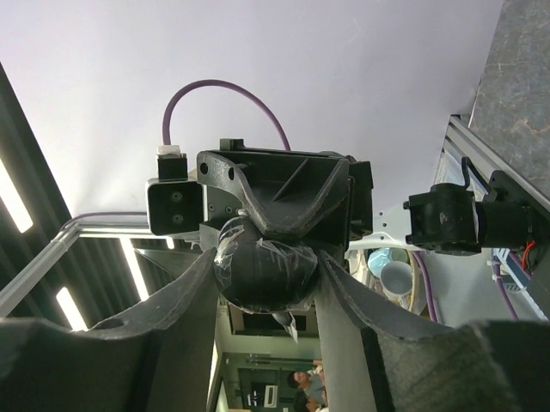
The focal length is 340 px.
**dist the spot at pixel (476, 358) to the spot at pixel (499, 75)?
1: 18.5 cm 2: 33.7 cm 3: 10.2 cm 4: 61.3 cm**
4

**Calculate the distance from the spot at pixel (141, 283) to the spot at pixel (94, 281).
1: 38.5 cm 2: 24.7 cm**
1

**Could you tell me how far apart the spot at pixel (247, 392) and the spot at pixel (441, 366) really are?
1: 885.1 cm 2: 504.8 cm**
2

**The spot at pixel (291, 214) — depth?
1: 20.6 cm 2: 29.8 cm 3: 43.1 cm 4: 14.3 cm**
4

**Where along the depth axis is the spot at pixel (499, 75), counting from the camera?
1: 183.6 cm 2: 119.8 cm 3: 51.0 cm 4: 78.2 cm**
3

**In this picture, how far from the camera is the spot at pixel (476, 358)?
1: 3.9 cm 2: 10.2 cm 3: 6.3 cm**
1

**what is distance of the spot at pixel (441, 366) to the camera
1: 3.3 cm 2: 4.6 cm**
2

